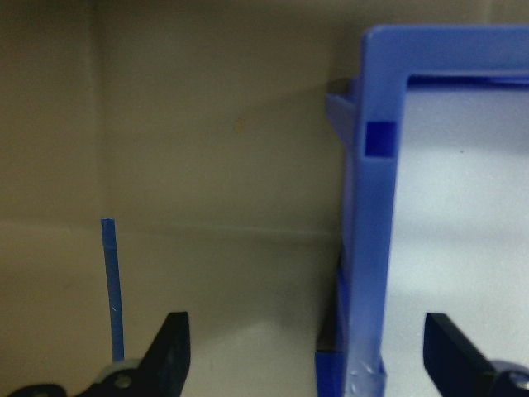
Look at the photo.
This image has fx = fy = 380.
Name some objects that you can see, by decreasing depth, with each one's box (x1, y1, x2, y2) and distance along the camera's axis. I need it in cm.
1. blue tape strip: [101, 218, 124, 362], 26.9 cm
2. blue plastic bin: [316, 26, 529, 397], 10.7 cm

